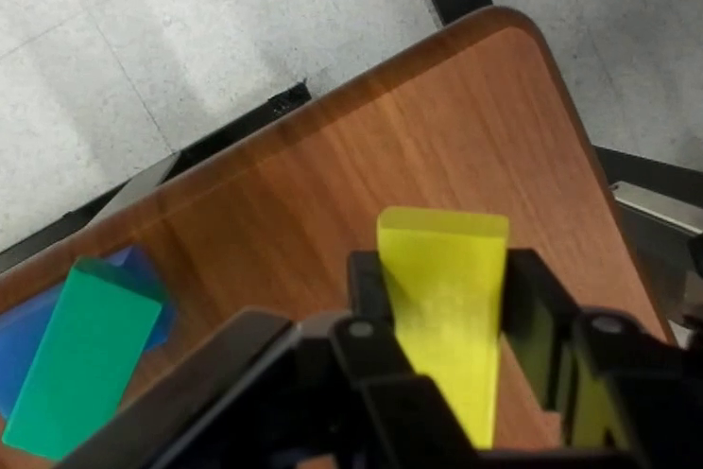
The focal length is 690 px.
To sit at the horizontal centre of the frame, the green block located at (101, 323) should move right.
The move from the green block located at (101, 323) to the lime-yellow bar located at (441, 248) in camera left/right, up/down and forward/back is 88 mm right, 22 mm up and 37 mm back.
